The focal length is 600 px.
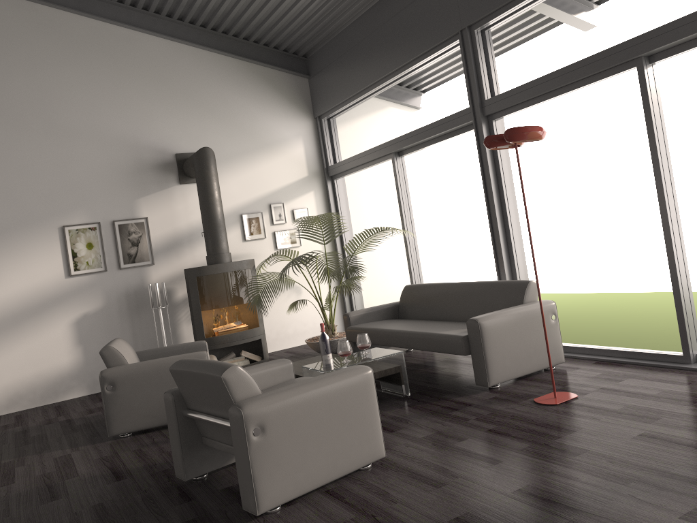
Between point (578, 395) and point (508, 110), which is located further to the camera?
point (508, 110)

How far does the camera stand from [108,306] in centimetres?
697

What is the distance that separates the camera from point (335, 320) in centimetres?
838

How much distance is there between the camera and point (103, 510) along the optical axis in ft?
10.6

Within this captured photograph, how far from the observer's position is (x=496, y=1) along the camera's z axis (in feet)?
17.3

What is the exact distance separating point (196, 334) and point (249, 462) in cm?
425

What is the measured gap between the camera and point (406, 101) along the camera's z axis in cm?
928

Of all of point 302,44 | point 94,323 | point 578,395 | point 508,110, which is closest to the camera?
point 578,395

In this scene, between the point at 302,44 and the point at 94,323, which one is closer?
the point at 94,323

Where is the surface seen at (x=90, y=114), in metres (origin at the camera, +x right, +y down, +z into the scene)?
(-3.02, -1.45, 7.06)

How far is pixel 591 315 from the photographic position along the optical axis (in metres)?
6.96

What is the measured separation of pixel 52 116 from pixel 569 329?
6.17 m

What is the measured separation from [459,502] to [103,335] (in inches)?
212

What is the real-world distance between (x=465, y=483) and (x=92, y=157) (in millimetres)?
5853

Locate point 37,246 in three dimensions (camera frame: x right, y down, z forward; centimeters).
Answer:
(-344, 10, 667)

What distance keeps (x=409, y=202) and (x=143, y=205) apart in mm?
3193

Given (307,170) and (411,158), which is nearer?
(307,170)

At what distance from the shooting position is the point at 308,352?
24.3 ft

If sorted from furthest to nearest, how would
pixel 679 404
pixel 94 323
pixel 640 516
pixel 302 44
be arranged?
pixel 302 44 → pixel 94 323 → pixel 679 404 → pixel 640 516

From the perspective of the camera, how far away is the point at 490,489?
9.03ft

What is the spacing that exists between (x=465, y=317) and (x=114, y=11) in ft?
18.1

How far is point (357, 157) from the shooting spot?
303 inches

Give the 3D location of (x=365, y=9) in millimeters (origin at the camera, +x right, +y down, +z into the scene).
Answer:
(203, -2662, 7038)
